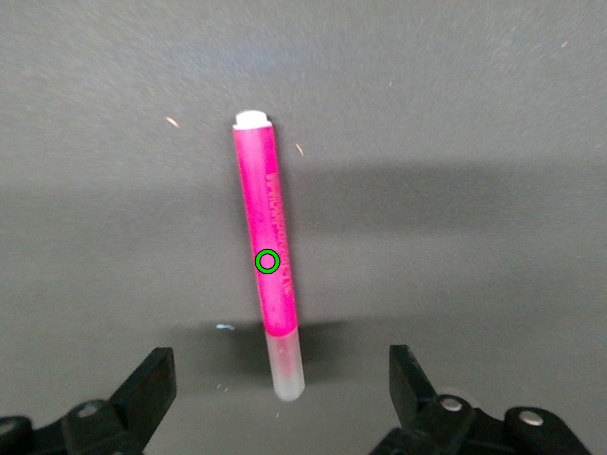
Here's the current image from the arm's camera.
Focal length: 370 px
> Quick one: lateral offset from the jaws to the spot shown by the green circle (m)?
0.007 m to the left
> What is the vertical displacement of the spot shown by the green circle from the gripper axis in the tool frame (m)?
0.049 m up
